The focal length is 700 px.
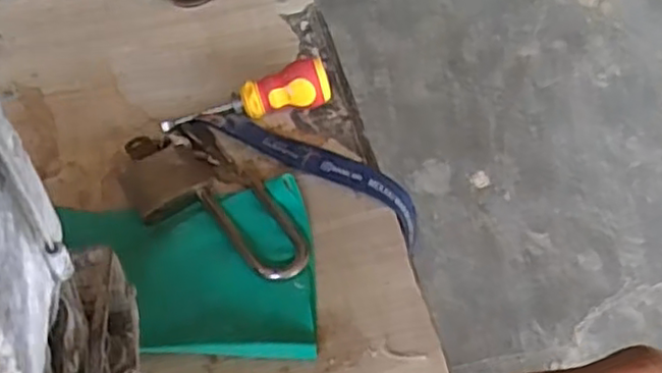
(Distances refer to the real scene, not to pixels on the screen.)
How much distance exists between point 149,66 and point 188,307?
21.6 cm

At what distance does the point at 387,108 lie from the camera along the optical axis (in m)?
1.144

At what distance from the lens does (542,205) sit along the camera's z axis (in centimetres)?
102.1

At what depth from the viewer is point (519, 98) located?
3.744 ft

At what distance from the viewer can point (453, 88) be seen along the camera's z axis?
1.157m

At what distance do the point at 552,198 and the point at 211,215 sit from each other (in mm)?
707

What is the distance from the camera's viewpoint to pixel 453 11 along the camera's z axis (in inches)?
49.33

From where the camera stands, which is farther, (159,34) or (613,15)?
(613,15)

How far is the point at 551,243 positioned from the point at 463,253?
0.414 feet

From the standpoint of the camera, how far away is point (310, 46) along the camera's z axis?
548 mm

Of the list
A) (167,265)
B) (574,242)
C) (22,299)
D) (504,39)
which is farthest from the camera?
(504,39)

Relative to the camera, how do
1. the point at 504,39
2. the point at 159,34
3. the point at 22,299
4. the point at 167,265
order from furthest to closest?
the point at 504,39
the point at 159,34
the point at 167,265
the point at 22,299

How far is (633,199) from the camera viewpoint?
40.45 inches

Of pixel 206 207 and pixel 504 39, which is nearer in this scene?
pixel 206 207

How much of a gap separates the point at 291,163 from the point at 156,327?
138mm

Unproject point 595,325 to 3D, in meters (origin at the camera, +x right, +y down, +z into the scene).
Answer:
(0.343, 0.180, 0.908)

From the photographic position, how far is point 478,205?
1.024 meters

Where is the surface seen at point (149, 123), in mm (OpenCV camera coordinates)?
(-130, -45, 502)

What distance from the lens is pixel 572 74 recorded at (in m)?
1.169

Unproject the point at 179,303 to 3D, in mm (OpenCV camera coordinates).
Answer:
(-88, 68, 408)

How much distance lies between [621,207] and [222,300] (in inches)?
30.63

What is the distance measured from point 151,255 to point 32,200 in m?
0.265

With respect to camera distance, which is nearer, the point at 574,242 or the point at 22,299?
the point at 22,299
